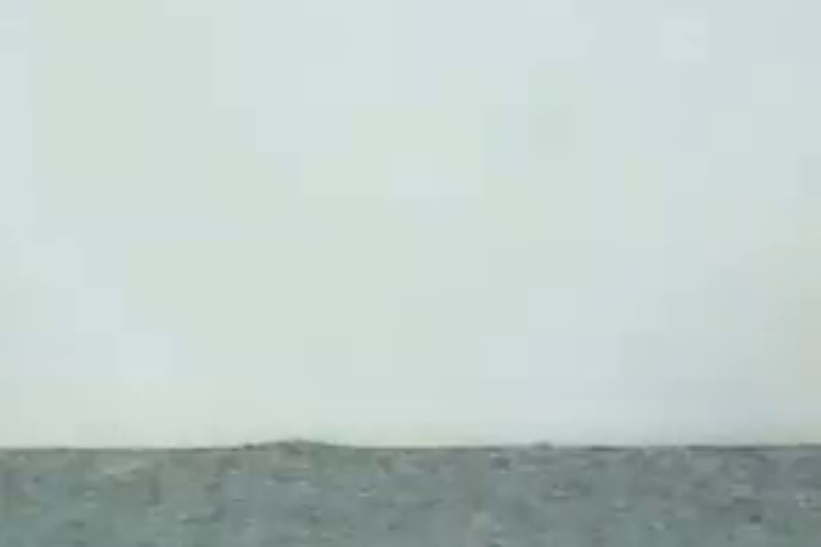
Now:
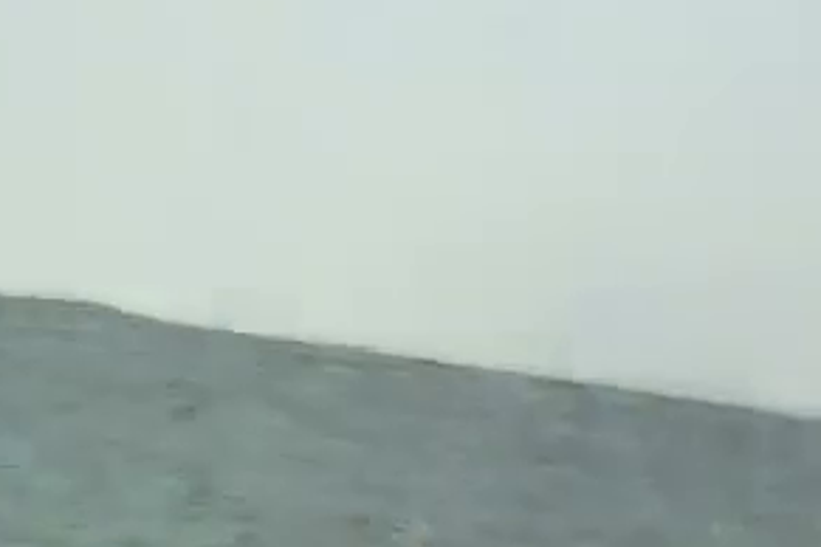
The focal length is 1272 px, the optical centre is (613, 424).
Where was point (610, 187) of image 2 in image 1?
[746, 263]
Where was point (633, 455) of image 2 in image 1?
[805, 507]
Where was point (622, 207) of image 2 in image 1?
[759, 279]
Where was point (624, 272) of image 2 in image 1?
[772, 337]
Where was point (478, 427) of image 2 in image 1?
[656, 501]
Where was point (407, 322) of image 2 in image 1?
[579, 414]
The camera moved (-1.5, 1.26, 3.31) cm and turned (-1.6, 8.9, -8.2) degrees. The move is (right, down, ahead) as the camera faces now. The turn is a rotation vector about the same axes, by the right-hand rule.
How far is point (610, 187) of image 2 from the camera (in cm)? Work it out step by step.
In image 1: (746, 263)
Lens distortion: small
Without the rotation = (746, 263) rotated by (1.6, -8.9, 8.2) degrees = (573, 234)
Shift in y = 234 - 187 = 47 px
Pixels from centre = 234 - 424 = -190 px
Depth = (focal length * move down - pixels from centre * move ahead) / shift = (1272 * 1.26 - (-190) * 3.31) / 47 = (1602.72 - (-628.9)) / 47 = 2231.62 / 47 = 47.5 cm
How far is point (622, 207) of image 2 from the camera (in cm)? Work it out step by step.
In image 1: (759, 279)
Lens distortion: small
Without the rotation = (759, 279) rotated by (1.6, -8.9, 8.2) degrees = (583, 252)
Shift in y = 252 - 207 = 45 px
Pixels from centre = 252 - 424 = -172 px
Depth = (focal length * move down - pixels from centre * move ahead) / shift = (1272 * 1.26 - (-172) * 3.31) / 45 = (1602.72 - (-569.32)) / 45 = 2172.04 / 45 = 48.3 cm
